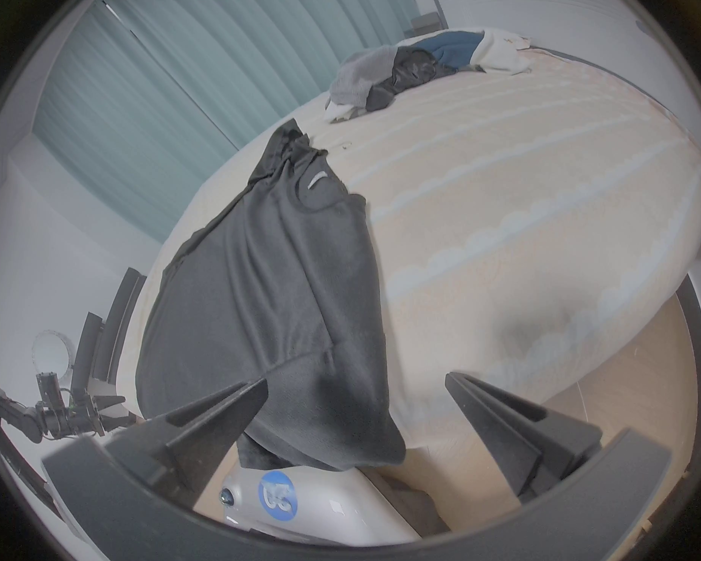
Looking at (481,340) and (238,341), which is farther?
(238,341)

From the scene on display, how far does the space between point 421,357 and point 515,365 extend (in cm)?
5.1

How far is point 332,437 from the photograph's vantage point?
0.091 m

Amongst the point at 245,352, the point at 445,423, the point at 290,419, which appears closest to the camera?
the point at 445,423

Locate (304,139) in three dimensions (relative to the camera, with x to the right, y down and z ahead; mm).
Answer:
(-89, -271, 323)

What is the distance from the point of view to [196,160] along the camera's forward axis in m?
1.221

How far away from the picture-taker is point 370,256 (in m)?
0.143

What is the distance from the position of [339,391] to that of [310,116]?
77.6 centimetres

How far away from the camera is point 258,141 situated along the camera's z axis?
79.3 cm

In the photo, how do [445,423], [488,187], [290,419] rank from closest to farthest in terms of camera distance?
[445,423] < [290,419] < [488,187]

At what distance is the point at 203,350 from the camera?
0.186 metres

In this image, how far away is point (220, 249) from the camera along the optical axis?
287 millimetres

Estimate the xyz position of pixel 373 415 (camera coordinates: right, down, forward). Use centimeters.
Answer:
(1.3, 7.3, 9.2)

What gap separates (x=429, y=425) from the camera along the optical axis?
0.086 meters

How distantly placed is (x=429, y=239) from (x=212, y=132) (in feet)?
6.083

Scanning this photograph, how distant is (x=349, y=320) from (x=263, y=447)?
0.129 m

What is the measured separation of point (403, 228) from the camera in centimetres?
14.6

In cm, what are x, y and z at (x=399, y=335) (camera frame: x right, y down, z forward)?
(2.9, 3.2, 11.1)

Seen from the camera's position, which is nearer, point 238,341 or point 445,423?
point 445,423

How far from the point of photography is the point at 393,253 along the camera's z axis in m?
0.140

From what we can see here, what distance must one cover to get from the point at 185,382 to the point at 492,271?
12.98 inches

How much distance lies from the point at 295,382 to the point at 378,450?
0.067 metres

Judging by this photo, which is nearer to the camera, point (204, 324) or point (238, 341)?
point (238, 341)
